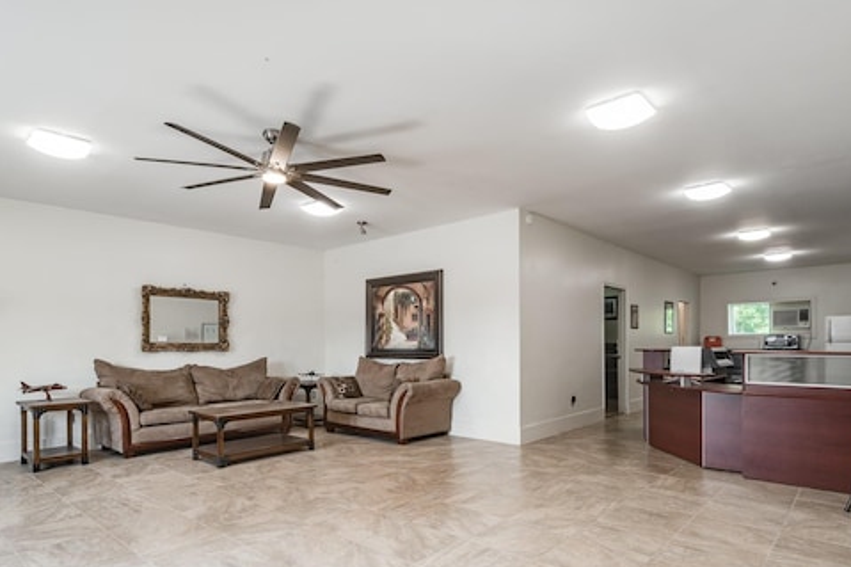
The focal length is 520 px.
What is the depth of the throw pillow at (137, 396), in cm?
539.5
